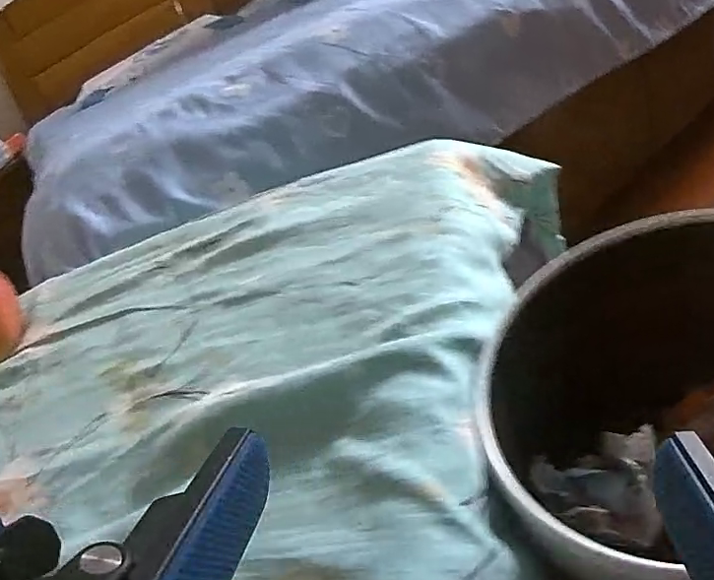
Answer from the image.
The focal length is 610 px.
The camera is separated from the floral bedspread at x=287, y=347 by 0.310 m.
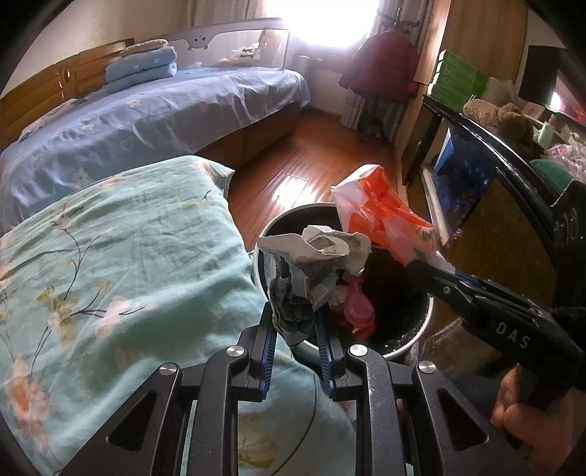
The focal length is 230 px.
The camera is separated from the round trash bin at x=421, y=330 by 0.186 m.
